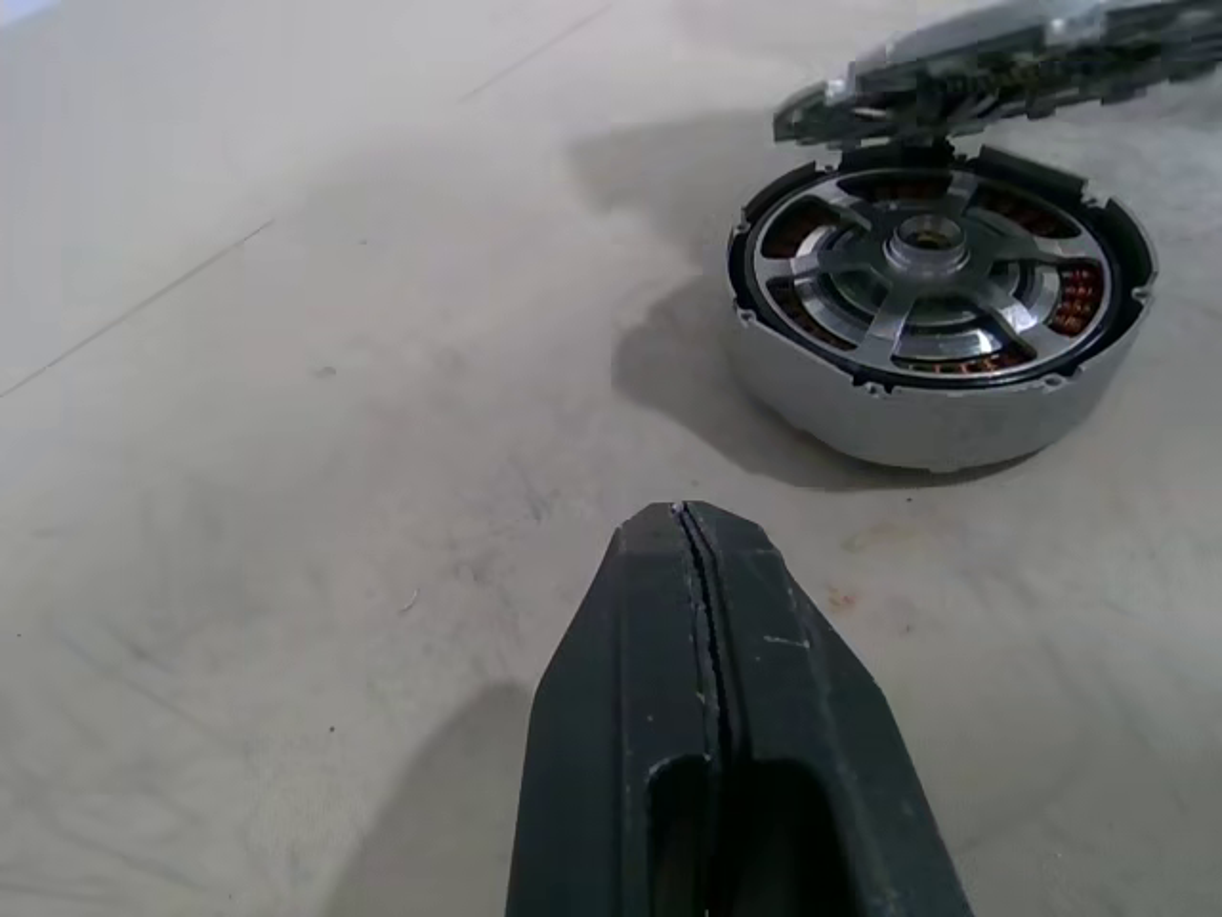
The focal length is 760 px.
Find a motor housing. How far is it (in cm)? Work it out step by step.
Position in the image: (898, 390)
Opposite edges: (734, 307), (1148, 307)
Apparent span = 1148 - 734 = 414 px
True span ≈ 8.6 cm
Depth = focal length × true span / apparent span = 760 × 8.6 / 414 = 15.8 cm
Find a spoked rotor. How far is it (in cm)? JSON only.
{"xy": [913, 270], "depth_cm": 16.8}
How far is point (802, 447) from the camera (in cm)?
18.1
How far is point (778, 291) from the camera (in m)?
0.174
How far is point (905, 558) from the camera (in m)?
0.159
